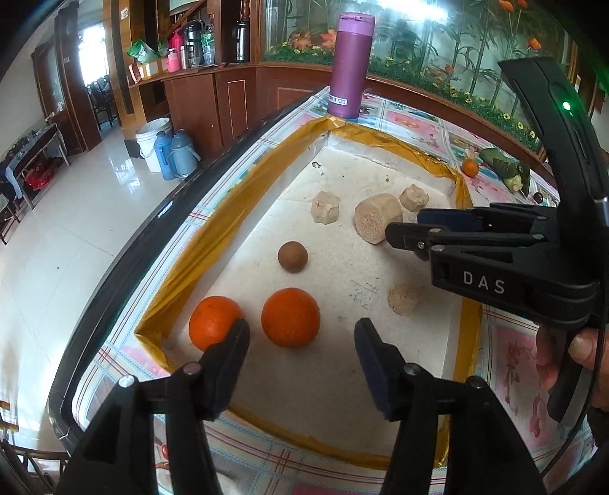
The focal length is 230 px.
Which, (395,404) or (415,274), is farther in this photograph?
(415,274)

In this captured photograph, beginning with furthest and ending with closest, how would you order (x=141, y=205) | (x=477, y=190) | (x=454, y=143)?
(x=141, y=205) > (x=454, y=143) > (x=477, y=190)

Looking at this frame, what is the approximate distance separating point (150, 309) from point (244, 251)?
0.09m

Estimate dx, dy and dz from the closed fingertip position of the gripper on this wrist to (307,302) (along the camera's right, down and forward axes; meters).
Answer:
(0.004, -0.012, 0.000)

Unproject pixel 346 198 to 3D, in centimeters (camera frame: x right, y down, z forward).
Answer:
(4.5, -6.3, 22.2)

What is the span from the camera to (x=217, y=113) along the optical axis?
1.11 metres

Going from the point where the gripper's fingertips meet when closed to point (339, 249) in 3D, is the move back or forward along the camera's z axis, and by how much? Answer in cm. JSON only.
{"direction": "forward", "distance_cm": 5.6}

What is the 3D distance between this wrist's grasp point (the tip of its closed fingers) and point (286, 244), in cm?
5.7

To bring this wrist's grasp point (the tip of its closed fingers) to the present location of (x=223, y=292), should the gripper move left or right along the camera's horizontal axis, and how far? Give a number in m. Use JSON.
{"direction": "left", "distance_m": 0.054}

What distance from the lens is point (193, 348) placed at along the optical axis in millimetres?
132

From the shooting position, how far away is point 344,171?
0.803 ft

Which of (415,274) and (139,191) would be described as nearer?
(415,274)

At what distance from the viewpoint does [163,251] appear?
0.17m

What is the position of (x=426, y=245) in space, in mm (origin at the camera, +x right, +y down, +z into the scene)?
(74, -10, 123)

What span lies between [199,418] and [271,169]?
181 millimetres

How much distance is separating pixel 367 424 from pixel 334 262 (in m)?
0.12

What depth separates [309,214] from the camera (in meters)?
0.20

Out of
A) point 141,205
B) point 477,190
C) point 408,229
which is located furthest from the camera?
point 141,205

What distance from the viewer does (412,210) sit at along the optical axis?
219mm

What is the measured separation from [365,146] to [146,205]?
1.52 m

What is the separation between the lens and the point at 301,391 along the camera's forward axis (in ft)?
0.41

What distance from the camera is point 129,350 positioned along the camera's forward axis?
125mm

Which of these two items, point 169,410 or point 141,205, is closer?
point 169,410

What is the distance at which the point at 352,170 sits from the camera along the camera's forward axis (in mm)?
248

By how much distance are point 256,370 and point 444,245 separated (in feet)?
0.41

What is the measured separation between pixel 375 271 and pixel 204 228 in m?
0.13

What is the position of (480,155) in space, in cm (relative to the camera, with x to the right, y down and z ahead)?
(38.3, -22.9, 34.9)
